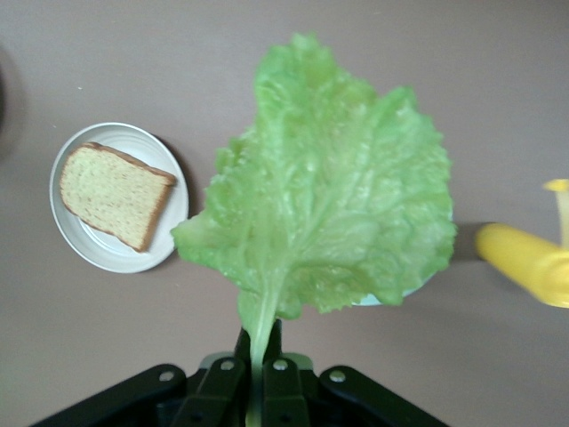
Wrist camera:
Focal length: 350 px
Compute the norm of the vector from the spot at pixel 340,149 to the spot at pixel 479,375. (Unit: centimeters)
44.0 cm
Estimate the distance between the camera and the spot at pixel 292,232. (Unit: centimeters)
13.6 cm
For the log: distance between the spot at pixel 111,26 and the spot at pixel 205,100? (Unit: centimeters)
16.0 cm
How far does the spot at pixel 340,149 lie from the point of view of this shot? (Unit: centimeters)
13.5 cm
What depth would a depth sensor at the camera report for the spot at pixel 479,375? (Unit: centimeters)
43.4 cm
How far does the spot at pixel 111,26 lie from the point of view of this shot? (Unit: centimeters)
44.4 cm
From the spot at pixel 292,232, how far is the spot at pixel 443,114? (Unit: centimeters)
34.0 cm
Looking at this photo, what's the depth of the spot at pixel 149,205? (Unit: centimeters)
44.5 cm
